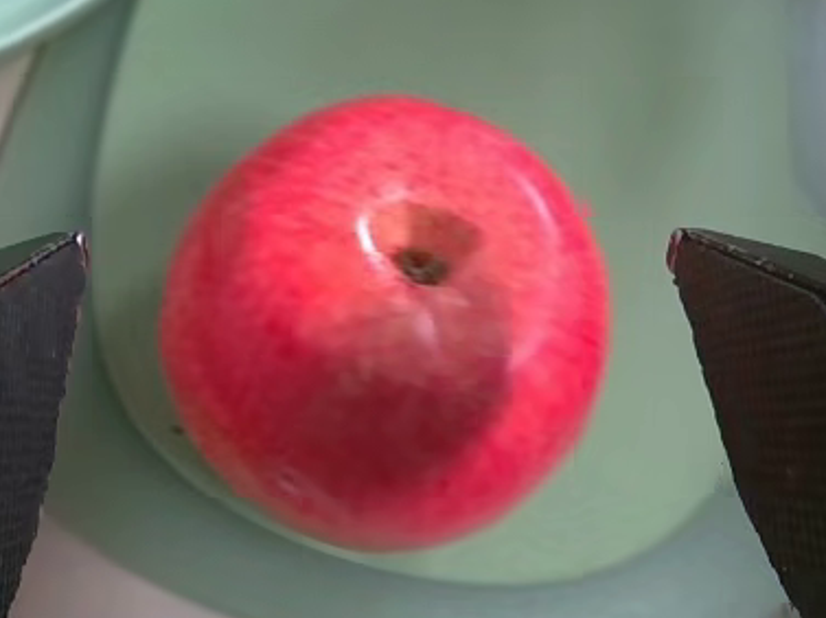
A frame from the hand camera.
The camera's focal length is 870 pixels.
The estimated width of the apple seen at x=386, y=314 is seventy-two millimetres.
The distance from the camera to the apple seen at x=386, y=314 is one hundred twenty-three millimetres.
